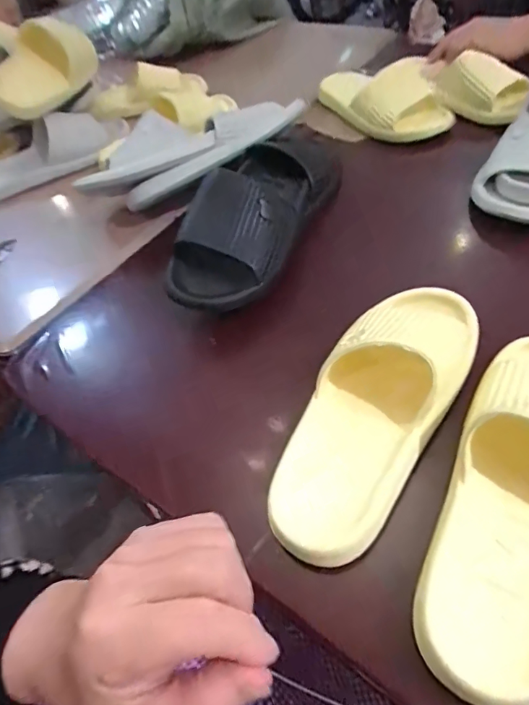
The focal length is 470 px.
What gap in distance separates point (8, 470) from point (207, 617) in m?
0.89

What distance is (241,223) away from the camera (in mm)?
486

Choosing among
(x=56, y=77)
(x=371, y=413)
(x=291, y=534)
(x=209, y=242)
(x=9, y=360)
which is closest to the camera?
(x=291, y=534)

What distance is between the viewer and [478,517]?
31.8 centimetres

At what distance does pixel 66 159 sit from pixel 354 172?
17.56 inches

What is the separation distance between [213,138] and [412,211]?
11.66 inches

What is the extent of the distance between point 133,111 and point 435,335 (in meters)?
0.72

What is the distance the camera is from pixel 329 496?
1.129 feet

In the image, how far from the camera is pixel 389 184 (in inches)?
26.13

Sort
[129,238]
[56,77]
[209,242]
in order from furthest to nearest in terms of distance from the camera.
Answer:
[56,77], [129,238], [209,242]

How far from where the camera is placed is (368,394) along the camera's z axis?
1.385ft

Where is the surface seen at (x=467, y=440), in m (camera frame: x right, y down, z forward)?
(0.142, 0.062, 0.328)

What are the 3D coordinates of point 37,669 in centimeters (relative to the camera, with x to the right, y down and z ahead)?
(-10.2, 14.2, 21.0)

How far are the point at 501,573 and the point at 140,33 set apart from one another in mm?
1309

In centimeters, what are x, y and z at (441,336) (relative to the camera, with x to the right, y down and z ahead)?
(15.4, -1.4, 40.9)

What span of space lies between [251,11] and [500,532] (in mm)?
1172

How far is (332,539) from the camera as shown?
323 millimetres

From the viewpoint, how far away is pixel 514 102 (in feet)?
2.19

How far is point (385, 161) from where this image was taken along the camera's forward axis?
667 millimetres

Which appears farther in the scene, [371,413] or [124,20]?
[124,20]

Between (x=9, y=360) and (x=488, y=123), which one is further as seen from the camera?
(x=488, y=123)

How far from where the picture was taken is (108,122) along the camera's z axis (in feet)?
2.77

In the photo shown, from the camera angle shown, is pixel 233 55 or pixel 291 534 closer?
pixel 291 534
